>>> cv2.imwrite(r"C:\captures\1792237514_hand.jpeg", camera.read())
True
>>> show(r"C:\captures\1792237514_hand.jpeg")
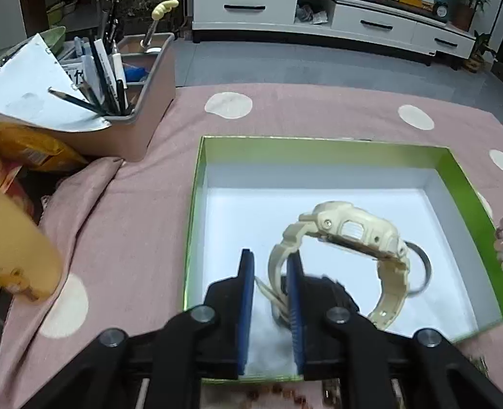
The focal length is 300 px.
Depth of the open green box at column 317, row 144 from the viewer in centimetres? The estimated depth of the open green box at column 317, row 144 from the camera is 27.9 cm.
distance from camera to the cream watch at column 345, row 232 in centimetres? Along the camera's viewing axis, the cream watch at column 345, row 232 is 11.1 cm out.
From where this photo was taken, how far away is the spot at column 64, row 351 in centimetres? The distance from the camera to the spot at column 64, row 351 is 20.1 cm.
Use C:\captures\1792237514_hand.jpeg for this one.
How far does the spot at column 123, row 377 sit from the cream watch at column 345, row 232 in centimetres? The actual distance between the cream watch at column 345, row 232 and the spot at column 123, row 377 is close to 9.2 cm.
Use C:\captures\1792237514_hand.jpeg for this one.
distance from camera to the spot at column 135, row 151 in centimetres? From where the picture was taken, the spot at column 135, row 151 is about 33.5 cm away.
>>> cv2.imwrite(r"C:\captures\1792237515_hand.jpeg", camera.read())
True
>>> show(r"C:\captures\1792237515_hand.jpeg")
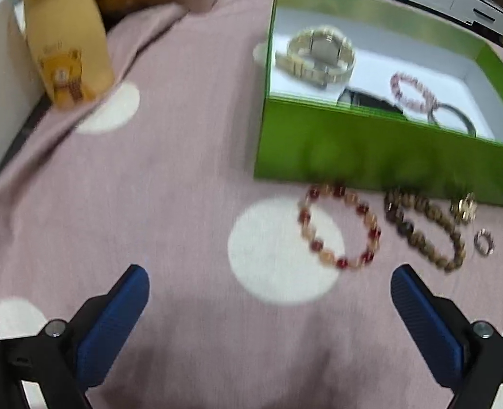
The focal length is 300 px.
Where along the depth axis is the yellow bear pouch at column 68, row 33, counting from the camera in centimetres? As far as I can tell, the yellow bear pouch at column 68, row 33 is 16.9 cm from the camera.
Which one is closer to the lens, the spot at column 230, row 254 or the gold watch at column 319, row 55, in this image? Looking at the spot at column 230, row 254 and the gold watch at column 319, row 55, the camera sits closer to the spot at column 230, row 254.
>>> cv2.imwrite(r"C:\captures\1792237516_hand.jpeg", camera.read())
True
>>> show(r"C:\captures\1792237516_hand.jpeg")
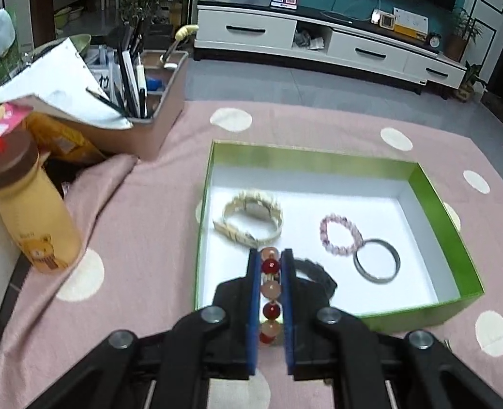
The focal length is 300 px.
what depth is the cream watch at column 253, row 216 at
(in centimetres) The z-distance from the camera to the cream watch at column 253, row 216 is 35.8 cm.
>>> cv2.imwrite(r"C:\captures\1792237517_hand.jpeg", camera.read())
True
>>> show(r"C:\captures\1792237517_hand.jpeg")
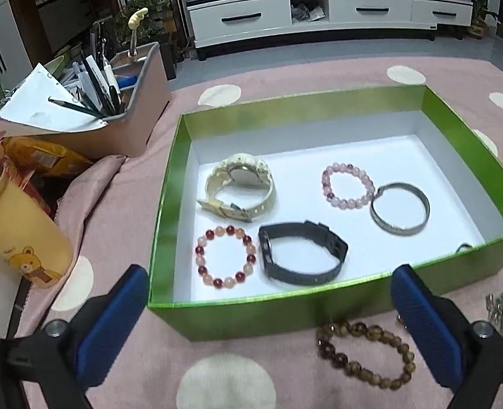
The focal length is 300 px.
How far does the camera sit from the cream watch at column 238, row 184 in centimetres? From where the picture was taken, the cream watch at column 238, row 184 is about 31.6 cm away.
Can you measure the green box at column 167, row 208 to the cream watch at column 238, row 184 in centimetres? The distance of the green box at column 167, row 208 from the cream watch at column 238, row 184 is about 11.0 cm.
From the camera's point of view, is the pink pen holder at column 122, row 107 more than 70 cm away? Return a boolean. False
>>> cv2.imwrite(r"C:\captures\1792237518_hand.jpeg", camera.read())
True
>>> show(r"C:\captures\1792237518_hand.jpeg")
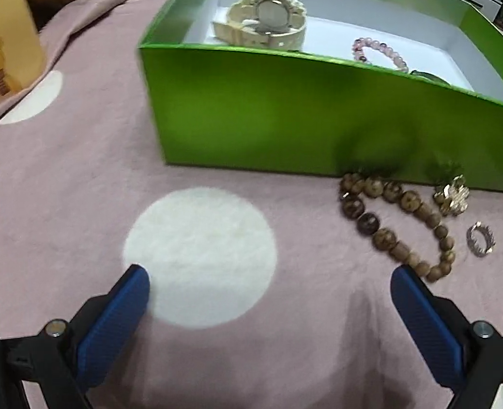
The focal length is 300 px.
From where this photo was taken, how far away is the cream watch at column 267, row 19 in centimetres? Relative to the camera, the cream watch at column 267, row 19 sits at a depth of 22.3 cm.
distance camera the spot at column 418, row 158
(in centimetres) From where the picture was taken, the spot at column 418, row 158 is about 14.1 cm away.
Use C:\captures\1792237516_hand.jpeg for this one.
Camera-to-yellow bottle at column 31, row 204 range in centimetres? The yellow bottle at column 31, row 204 sits 21.1 cm from the camera.
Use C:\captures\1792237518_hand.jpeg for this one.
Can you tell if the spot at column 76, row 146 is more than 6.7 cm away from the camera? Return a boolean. True
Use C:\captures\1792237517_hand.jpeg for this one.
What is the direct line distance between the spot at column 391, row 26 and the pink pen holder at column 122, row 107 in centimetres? The direct distance between the spot at column 391, row 26 and the pink pen holder at column 122, row 107 works out to 193.9 cm.
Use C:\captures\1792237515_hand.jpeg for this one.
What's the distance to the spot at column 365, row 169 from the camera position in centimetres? The camera's distance to the spot at column 365, row 169 comes out to 18.4 cm.
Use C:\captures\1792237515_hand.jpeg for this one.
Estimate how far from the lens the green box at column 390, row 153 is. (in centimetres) The distance between the lens and the green box at column 390, row 153 is 16.7 cm.
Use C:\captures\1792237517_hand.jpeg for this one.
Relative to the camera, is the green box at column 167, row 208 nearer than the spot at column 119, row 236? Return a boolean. True
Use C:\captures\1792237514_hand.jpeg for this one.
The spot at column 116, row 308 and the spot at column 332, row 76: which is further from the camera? Looking at the spot at column 116, row 308 and the spot at column 332, row 76, the one further back is the spot at column 332, row 76.
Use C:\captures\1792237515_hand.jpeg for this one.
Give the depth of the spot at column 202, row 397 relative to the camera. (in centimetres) As far as I can tell, the spot at column 202, row 397 is 13.5 cm from the camera.
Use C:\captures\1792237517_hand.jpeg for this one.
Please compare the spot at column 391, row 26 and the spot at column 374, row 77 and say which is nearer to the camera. In the depth comparison of the spot at column 391, row 26 and the spot at column 374, row 77, the closer one is the spot at column 374, row 77.
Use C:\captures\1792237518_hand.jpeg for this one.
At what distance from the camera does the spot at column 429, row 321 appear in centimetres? Relative to the camera, the spot at column 429, row 321 sits at a depth of 7.6 cm.
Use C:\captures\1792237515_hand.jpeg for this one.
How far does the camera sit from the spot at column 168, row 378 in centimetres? The spot at column 168, row 378 lies at roughly 13.8 cm from the camera.
